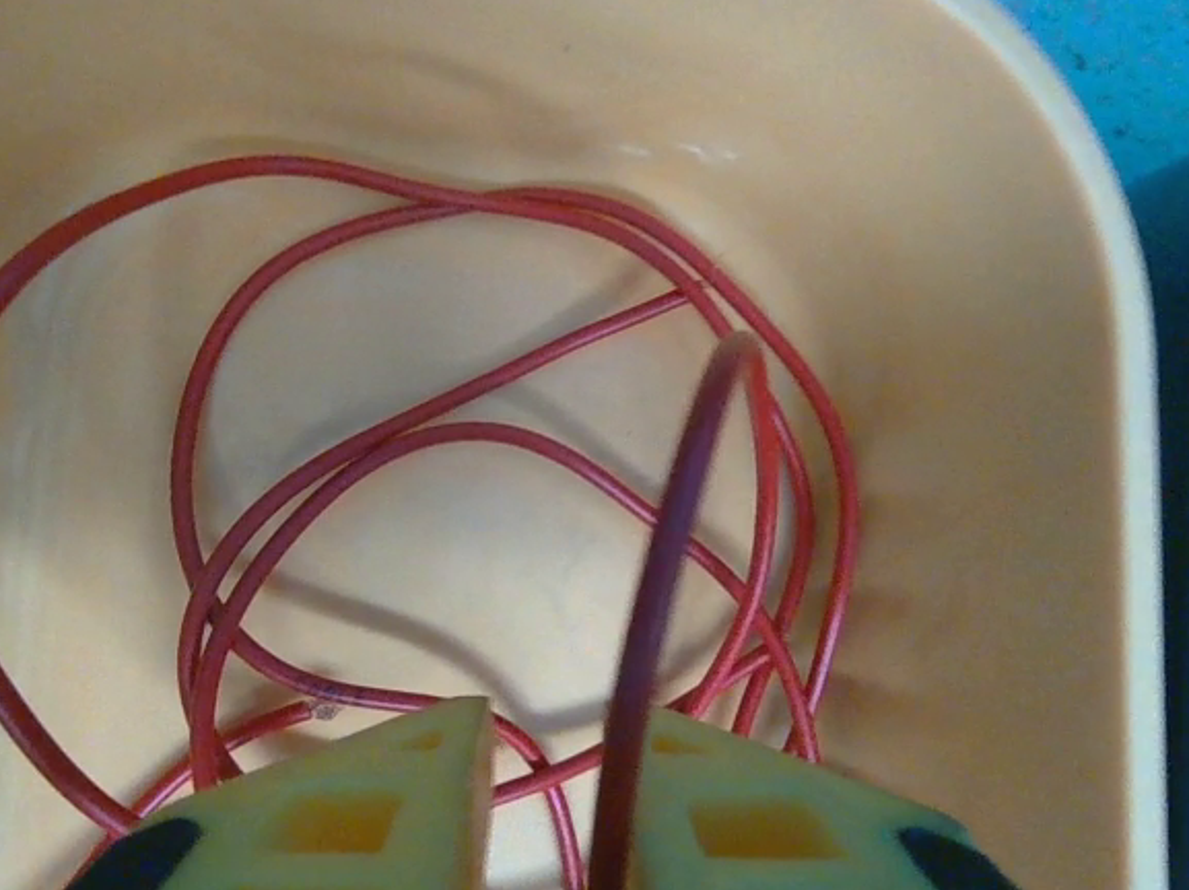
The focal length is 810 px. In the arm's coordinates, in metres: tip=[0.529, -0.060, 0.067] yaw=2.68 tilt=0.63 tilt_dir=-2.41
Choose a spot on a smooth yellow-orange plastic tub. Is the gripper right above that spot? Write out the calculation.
Smooth yellow-orange plastic tub: pixel (969, 367)
Going straight down, the gripper lands at: (478, 674)
Gap right in the picture ≈ 0.065 m
Gap up in the picture ≈ 0.049 m
Picture right, in the arm's axes = (cos(yaw), sin(yaw)) = (cos(2.68), sin(2.68)) = (-0.895, 0.445)
Picture up, in the arm's axes = (-sin(yaw), cos(yaw)) = (-0.445, -0.895)
Move = gap right × picture right + gap up × picture up = 0.065 × (-0.895, 0.445) + 0.049 × (-0.445, -0.895) = (-0.080, -0.015) m
Goal = tip + move = (0.529, -0.060) + (-0.080, -0.015) = (0.449, -0.075) m
Distance to move = √((-0.080)² + (-0.015)²) = 0.081 m
Lined up (within 0.02 m)? 0.081 ≥ 0.02, so no
